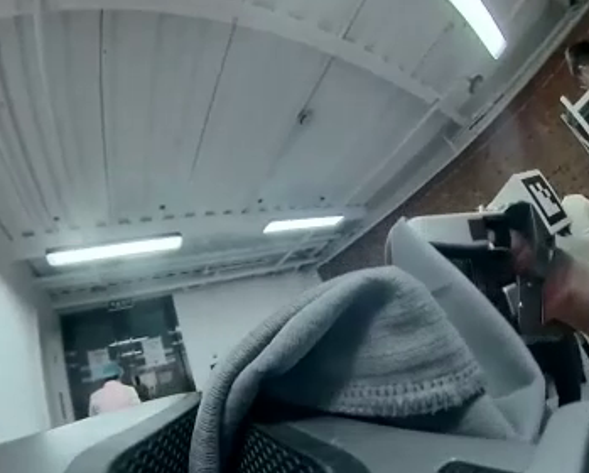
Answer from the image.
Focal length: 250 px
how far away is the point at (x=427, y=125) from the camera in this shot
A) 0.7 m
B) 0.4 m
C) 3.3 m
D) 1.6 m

C)

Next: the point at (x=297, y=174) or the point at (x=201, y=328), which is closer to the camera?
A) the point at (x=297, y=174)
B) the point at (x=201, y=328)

A)

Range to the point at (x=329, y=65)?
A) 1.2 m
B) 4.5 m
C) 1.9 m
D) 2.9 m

C)

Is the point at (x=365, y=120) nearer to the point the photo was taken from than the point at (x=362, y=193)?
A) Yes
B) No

A)

